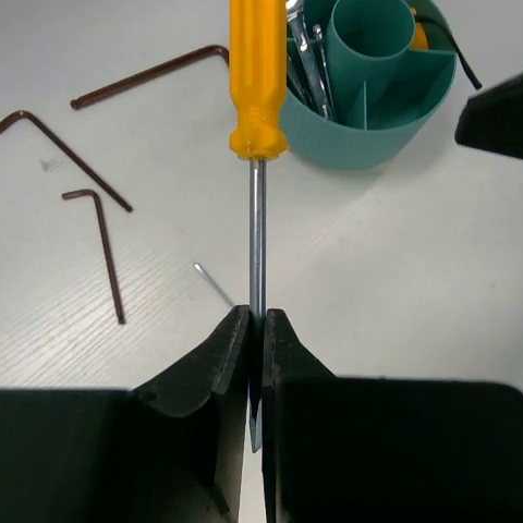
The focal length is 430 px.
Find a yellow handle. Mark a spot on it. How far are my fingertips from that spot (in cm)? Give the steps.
Where the fingertips would meet: at (256, 316), depth: about 14.9 cm
Yellow handle: at (258, 21), depth: about 12.1 cm
Ahead = object depth - fingertip depth = 12.1 - 14.9 = -2.8 cm
Right of the fingertips: about 0.2 cm
Down from the fingertips: about -8.8 cm
Straight-line distance = sqrt(ahead^2 + right^2 + down^2) = sqrt((-2.8)^2 + 0.2^2 + (-8.8)^2) = 9.2 cm
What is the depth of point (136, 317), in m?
0.361
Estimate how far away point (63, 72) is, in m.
0.401
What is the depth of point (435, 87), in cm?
35.5
